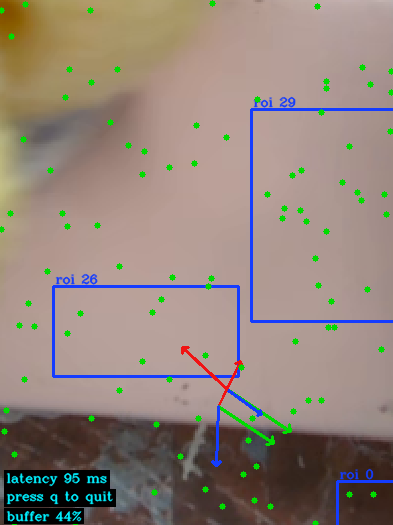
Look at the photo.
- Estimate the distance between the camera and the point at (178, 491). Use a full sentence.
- As far as I can tell, the point at (178, 491) is 10cm from the camera.
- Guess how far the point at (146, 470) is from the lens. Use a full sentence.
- From where the picture was taken, the point at (146, 470) is about 10cm away.
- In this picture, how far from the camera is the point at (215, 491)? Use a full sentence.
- From the lens, the point at (215, 491) is about 10cm away.
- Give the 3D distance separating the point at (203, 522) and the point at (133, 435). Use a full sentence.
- Measured point to point, the point at (203, 522) and the point at (133, 435) are 2cm apart.
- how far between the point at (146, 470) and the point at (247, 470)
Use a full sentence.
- The point at (146, 470) and the point at (247, 470) sit about 2cm from each other.
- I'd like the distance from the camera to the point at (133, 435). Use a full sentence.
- The range from the camera to the point at (133, 435) is 10cm.
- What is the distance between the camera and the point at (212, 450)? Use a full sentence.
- Relative to the camera, the point at (212, 450) sits at a depth of 10cm.
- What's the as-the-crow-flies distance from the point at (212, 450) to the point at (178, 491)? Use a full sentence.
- The point at (212, 450) and the point at (178, 491) sit about 1cm from each other.
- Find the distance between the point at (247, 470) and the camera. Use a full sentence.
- The estimated depth of the point at (247, 470) from the camera is 10cm.
